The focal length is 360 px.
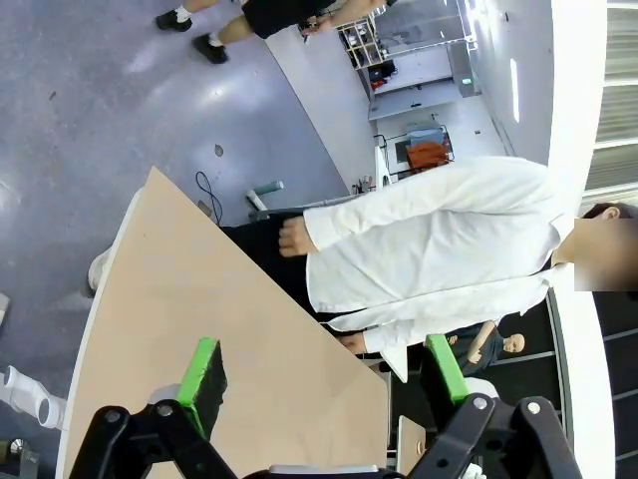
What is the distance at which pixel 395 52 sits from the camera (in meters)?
5.267

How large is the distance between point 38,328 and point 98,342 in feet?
2.880

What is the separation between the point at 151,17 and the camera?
4.755ft

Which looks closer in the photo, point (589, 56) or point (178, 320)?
point (178, 320)

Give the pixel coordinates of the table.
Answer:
(188, 299)

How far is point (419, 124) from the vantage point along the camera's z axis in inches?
231.13

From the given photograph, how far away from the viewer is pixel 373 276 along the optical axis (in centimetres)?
78.7

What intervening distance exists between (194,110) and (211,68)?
1.291ft

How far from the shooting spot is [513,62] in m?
3.669

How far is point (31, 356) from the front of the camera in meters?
0.804

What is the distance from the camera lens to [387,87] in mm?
5812

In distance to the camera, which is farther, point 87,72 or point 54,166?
point 87,72

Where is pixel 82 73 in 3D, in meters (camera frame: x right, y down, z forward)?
(-0.916, -0.666, 1.083)

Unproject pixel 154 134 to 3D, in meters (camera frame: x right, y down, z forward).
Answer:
(-0.733, -0.494, 1.455)

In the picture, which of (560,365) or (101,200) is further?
(560,365)

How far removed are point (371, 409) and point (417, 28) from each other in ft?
18.664

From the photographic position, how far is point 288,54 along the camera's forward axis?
309.5cm

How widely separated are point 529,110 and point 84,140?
4557 millimetres
